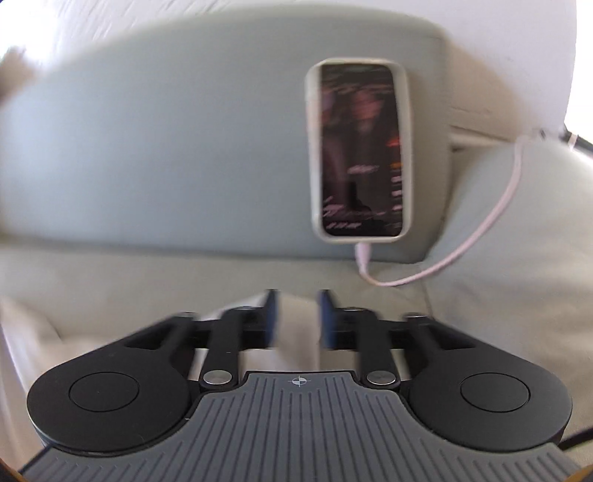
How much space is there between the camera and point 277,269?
0.834 ft

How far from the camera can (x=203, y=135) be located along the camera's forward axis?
0.226m

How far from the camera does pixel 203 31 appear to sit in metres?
0.198

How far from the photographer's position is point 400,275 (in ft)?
0.768

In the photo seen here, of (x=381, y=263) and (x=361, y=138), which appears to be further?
(x=381, y=263)

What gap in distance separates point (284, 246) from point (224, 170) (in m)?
0.086

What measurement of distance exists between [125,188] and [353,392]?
284 millimetres

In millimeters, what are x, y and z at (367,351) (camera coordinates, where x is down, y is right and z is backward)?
(30, 19, -69)

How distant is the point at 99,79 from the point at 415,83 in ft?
1.078

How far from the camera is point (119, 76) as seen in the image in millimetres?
212

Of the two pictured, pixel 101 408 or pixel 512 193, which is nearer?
pixel 101 408

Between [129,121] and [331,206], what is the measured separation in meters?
0.219

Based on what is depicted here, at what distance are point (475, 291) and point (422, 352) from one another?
0.551 feet

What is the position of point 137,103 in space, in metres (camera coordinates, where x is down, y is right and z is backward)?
(-0.137, -0.161, -0.220)

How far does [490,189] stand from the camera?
0.776 feet

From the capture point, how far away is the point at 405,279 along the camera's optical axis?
0.752ft

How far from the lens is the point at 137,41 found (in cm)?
20.2

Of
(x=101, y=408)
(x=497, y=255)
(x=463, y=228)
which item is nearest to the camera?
(x=101, y=408)

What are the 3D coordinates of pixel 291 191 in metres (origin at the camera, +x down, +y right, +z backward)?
(-0.042, -0.004, -0.233)

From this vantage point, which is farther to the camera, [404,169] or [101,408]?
[404,169]

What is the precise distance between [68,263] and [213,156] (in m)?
0.242

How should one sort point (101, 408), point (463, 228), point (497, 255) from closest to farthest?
point (101, 408) → point (497, 255) → point (463, 228)

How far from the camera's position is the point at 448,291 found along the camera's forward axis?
0.209 metres
